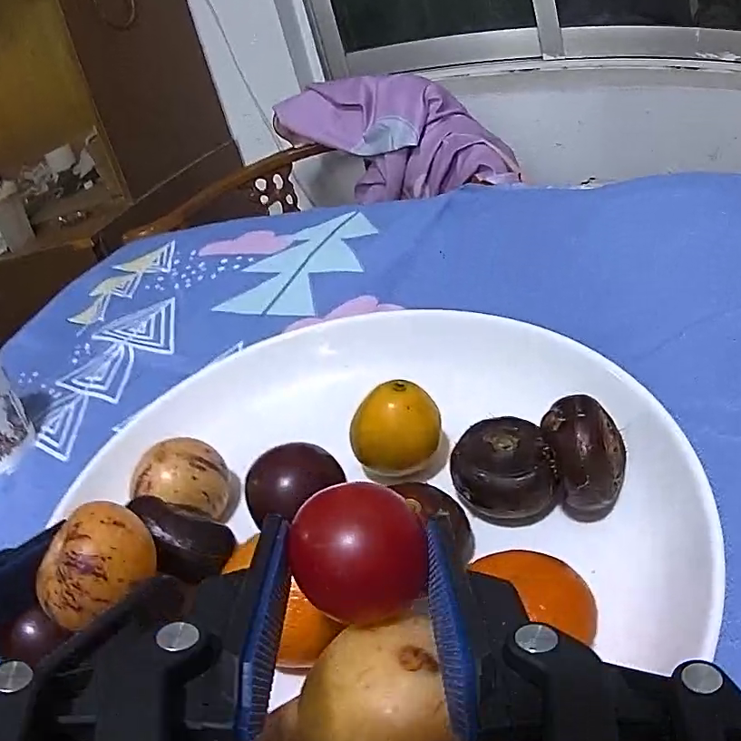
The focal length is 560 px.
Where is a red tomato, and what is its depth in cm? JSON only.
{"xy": [356, 554], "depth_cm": 10.7}
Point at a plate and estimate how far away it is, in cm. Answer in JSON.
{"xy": [656, 409], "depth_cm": 18.6}
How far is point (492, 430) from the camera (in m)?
0.21
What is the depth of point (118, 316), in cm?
44.3
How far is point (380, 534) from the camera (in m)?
0.11
